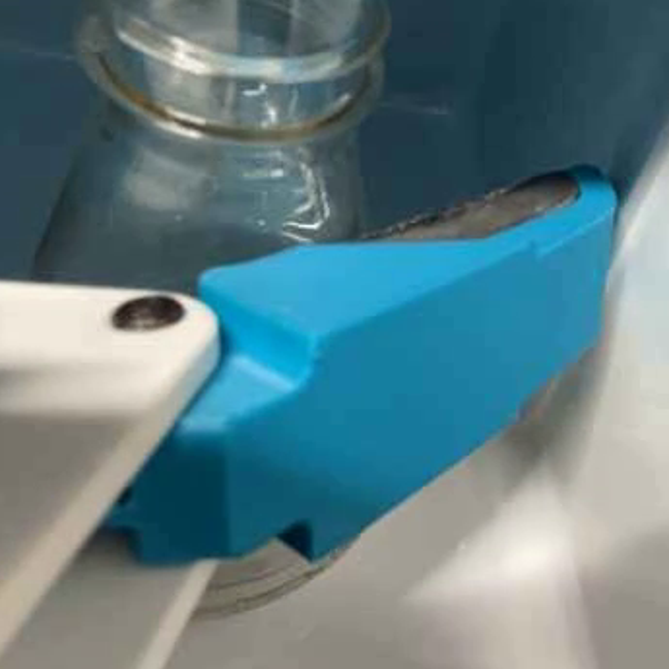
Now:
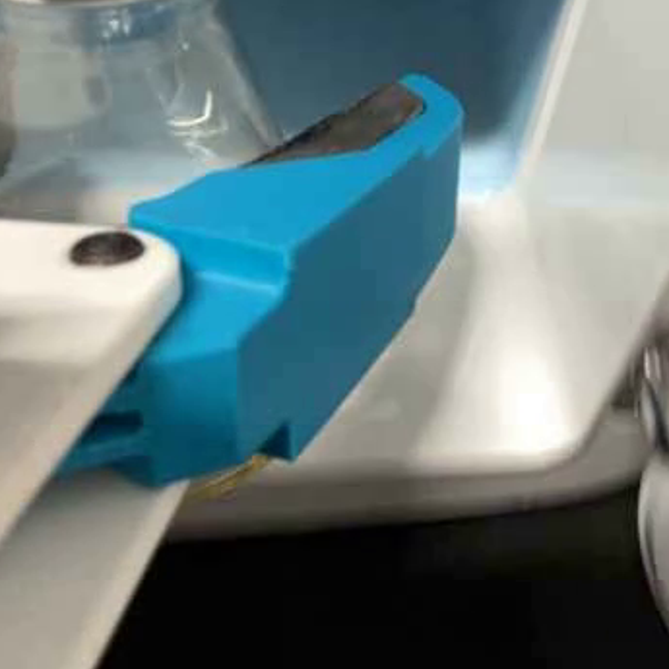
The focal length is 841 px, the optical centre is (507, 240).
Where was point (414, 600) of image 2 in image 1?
out of view
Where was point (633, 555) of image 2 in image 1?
out of view
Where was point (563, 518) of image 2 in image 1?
out of view
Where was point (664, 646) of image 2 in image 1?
out of view
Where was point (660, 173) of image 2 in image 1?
out of view
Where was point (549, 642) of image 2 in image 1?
out of view
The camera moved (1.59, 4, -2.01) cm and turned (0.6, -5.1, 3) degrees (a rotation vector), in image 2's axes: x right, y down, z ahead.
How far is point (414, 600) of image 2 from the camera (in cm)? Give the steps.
In image 1: out of view, so can't triangulate
Depth ~ 19.3 cm
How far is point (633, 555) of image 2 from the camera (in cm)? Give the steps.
In image 1: out of view, so can't triangulate
Depth ~ 21.1 cm
